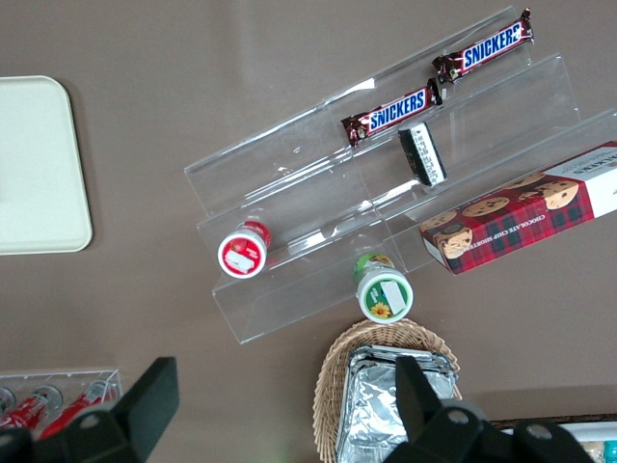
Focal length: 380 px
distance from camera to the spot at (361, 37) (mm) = 515
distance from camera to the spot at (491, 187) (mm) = 547
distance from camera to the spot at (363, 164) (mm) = 554
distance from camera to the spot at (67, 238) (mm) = 579
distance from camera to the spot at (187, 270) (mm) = 592
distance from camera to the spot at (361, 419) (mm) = 553
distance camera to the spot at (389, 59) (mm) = 520
